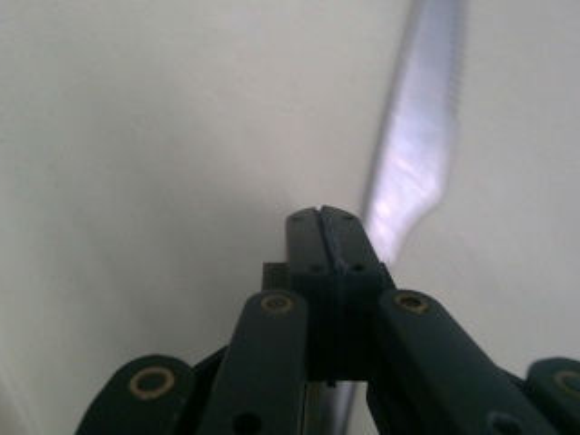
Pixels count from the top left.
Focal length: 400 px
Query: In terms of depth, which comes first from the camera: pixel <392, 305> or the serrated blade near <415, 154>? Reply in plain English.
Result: Pixel <392, 305> is closest.
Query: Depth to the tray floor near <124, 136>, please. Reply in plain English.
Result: It's about 13.9 cm away.
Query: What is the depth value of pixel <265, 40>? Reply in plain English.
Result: The depth is 13.7 cm.
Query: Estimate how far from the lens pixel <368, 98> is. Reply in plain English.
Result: It's about 13.3 cm away.
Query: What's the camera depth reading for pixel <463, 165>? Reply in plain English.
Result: About 12.9 cm from the camera.
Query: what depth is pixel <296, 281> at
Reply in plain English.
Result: Roughly 7.7 cm.
